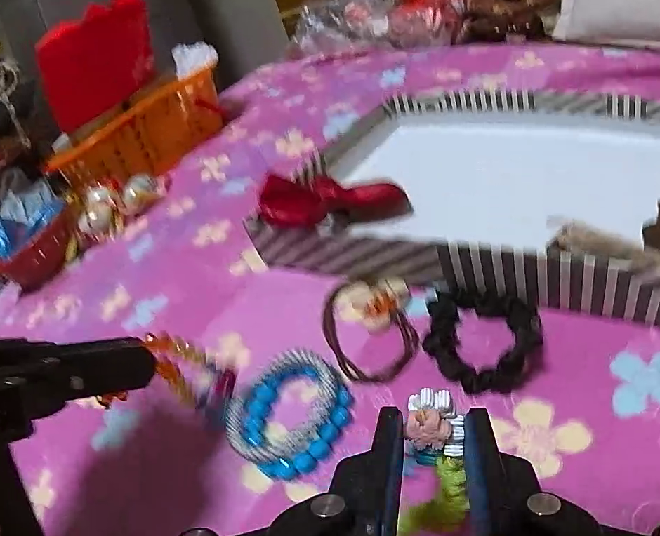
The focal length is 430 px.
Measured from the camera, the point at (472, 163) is 0.330 m away.
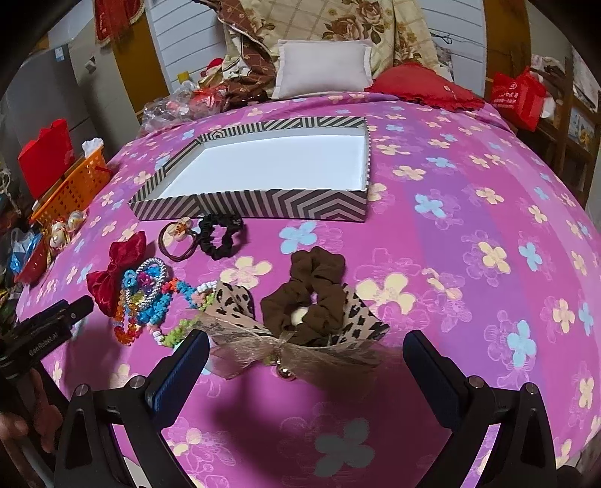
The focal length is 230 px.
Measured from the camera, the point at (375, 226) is 0.209 m away.
